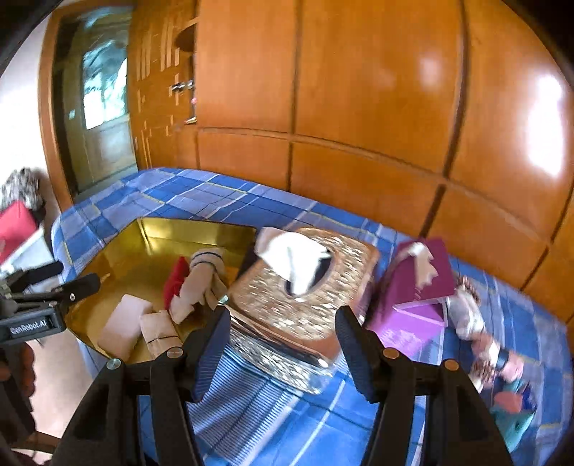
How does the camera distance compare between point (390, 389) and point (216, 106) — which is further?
point (216, 106)

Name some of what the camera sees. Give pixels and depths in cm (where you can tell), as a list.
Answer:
- silver tissue box [305, 298]: 18.4 cm
- purple box [416, 298]: 15.3 cm
- tray [118, 251]: 34.7 cm
- small doll [470, 315]

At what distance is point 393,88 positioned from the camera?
316 mm

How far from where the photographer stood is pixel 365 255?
0.23 meters

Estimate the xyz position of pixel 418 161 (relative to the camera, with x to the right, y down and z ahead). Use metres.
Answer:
(0.291, -0.189, 0.377)

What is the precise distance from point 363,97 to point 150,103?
5.244 ft

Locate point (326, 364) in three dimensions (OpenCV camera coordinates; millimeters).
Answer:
(33, 84, 146)

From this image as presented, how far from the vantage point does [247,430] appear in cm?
16.5

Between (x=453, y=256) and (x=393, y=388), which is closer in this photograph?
(x=393, y=388)

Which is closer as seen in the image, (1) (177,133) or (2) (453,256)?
(2) (453,256)

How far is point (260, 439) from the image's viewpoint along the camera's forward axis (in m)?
0.16

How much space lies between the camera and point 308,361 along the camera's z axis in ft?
0.49

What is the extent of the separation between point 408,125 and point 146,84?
1.77 m

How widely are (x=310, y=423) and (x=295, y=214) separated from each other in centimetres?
40.7

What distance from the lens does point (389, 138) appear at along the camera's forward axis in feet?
1.26

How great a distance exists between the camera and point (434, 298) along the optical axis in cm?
14.1

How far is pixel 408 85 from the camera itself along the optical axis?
0.967ft

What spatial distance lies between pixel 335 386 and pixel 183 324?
0.678 feet
